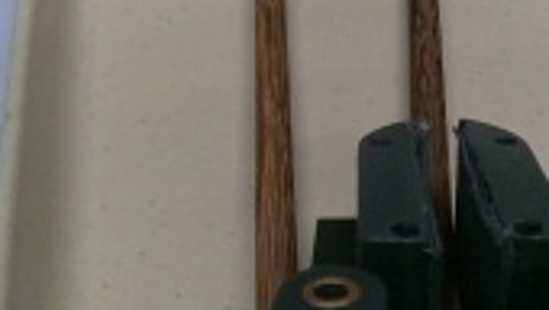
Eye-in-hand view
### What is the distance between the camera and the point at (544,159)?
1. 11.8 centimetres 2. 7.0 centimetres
1.

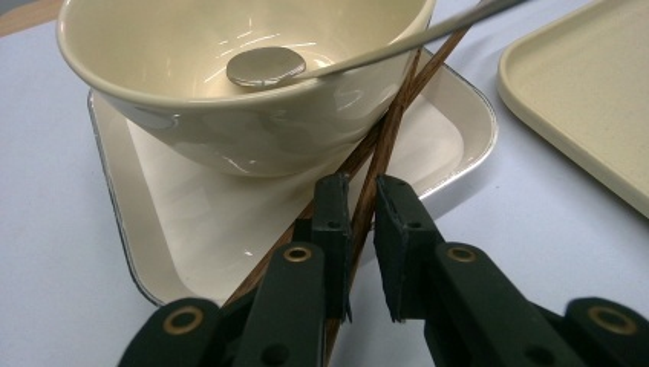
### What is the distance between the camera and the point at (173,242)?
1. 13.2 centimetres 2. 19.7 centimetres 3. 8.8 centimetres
1.

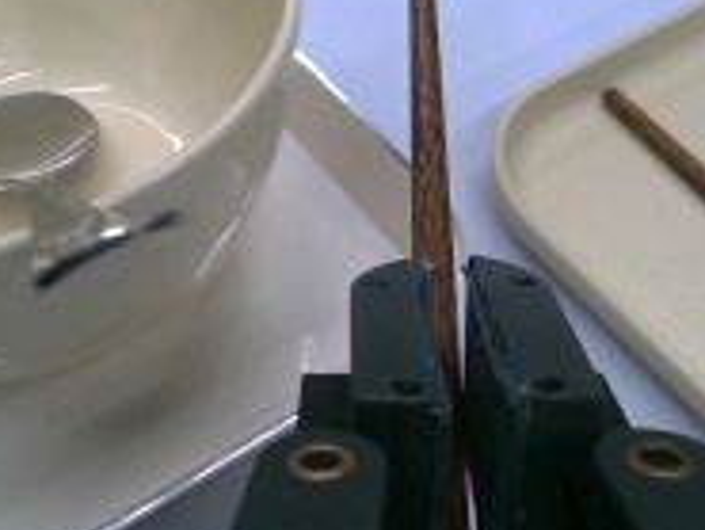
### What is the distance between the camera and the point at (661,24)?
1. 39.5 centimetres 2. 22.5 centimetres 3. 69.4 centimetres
2.

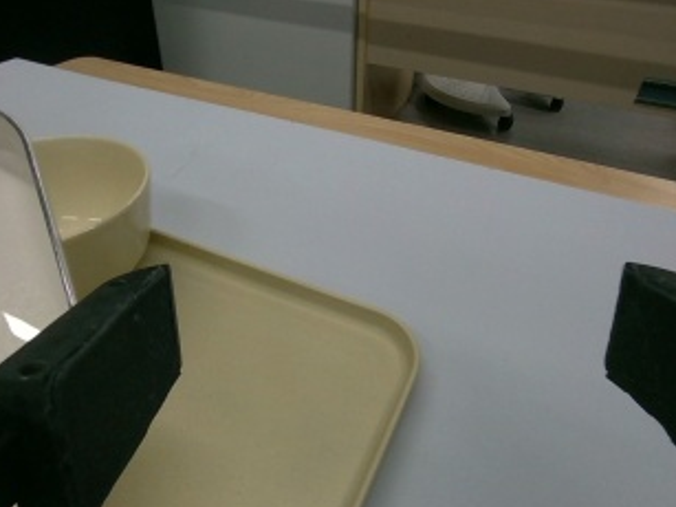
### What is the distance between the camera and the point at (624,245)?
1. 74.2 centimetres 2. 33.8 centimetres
2.

